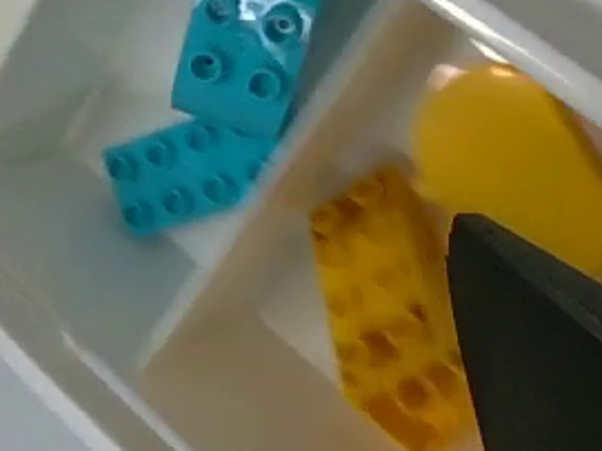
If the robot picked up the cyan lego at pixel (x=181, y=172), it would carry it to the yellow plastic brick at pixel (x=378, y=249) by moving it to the right in the frame.
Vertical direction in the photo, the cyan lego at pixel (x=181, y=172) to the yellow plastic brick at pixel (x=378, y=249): down.
